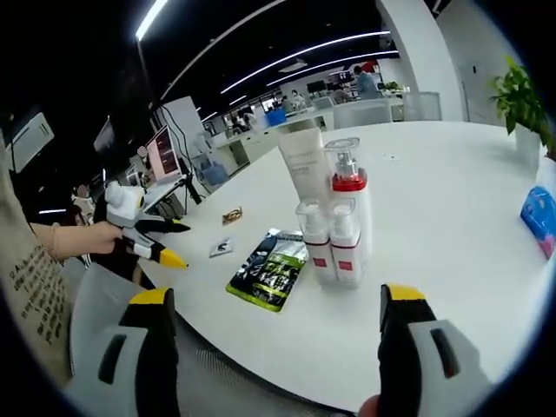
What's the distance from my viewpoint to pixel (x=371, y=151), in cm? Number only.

54.6

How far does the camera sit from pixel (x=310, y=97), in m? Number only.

4.531

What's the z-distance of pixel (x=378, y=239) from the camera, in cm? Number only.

25.3

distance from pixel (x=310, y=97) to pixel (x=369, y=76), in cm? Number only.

212.3

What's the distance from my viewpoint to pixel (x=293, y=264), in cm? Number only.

27.4

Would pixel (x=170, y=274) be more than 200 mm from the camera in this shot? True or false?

True

